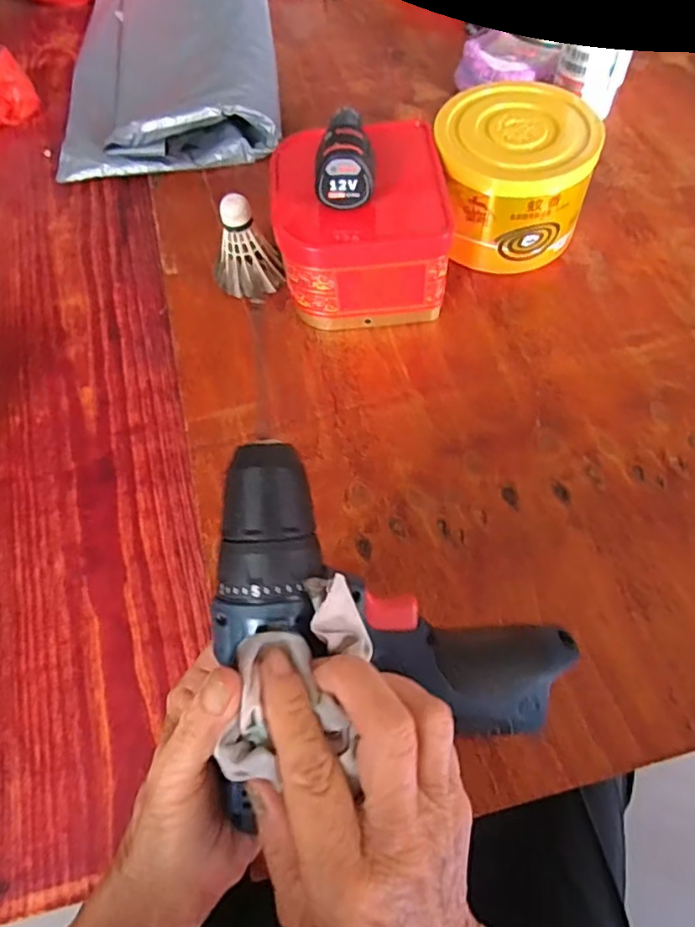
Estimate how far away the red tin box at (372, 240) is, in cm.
51.1
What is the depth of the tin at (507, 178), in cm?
53.5
